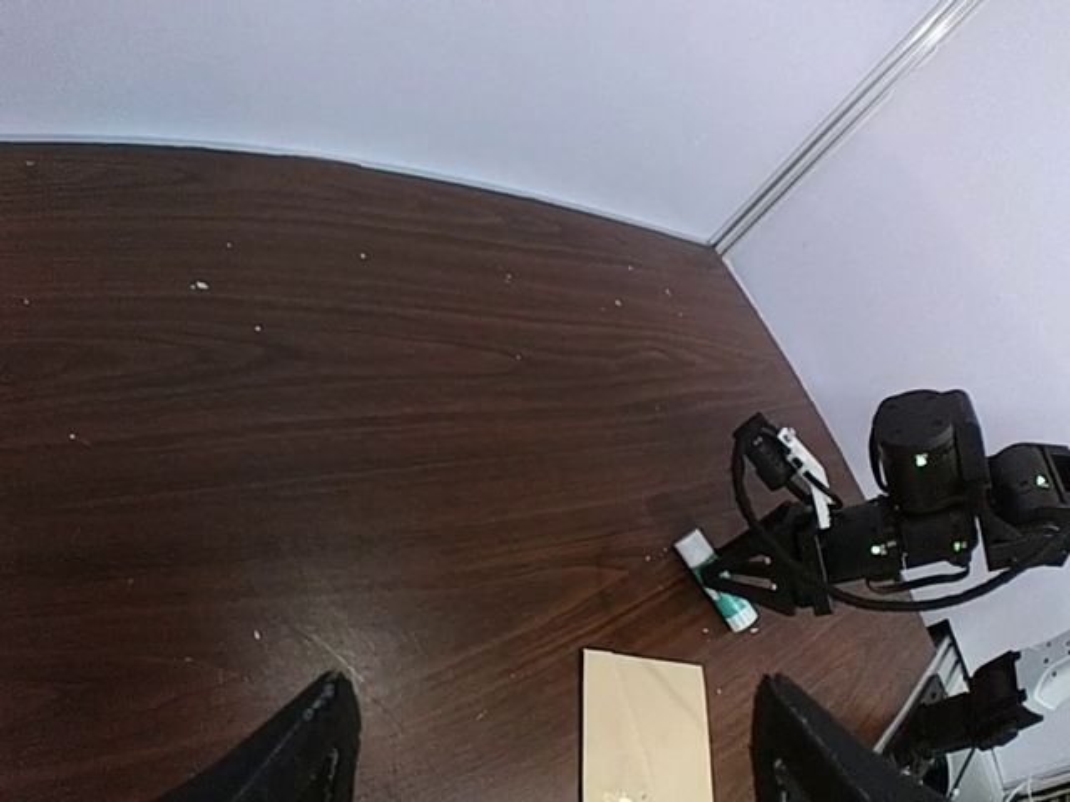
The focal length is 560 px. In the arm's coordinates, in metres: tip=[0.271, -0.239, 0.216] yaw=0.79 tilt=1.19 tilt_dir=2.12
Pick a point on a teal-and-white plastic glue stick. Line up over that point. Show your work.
Teal-and-white plastic glue stick: pixel (692, 547)
Going straight down, the gripper lands at: (337, 757)
Gap right in the image ≈ 0.243 m
Gap up in the image ≈ 0.181 m
Image right, in the arm's axes = (cos(yaw), sin(yaw)) = (cos(0.79), sin(0.79)) = (0.704, 0.710)
Image up, in the arm's axes = (-sin(yaw), cos(yaw)) = (-0.710, 0.704)
Move = gap right · image right + gap up · image up = 0.243 · (0.704, 0.710) + 0.181 · (-0.710, 0.704) = (0.043, 0.300) m
Goal = tip + move = (0.271, -0.239) + (0.043, 0.300) = (0.314, 0.061) m
Distance to move = √(0.043² + 0.300²) = 0.303 m
Lined up before the move (within 0.02 m)? 0.303 ≥ 0.02, so no
